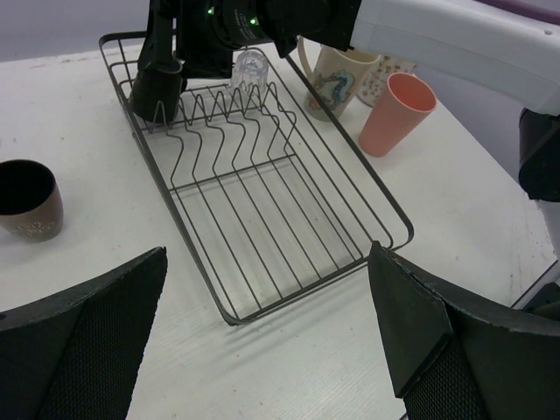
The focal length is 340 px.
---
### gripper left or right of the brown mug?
right

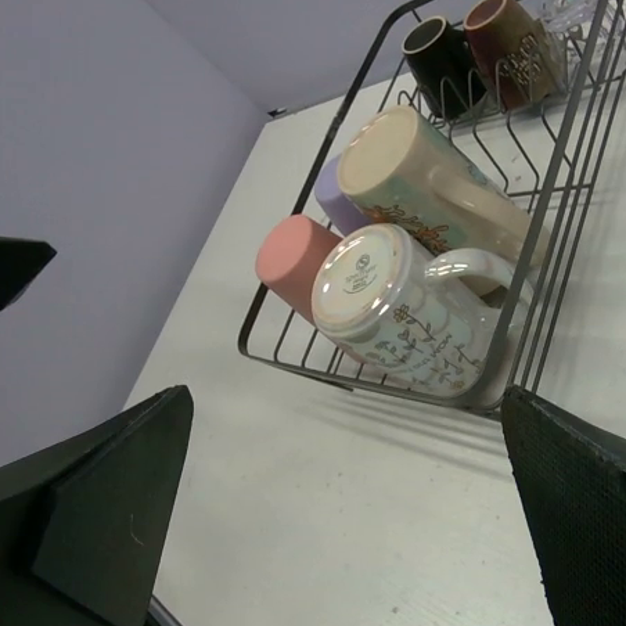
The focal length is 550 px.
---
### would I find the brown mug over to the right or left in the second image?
right

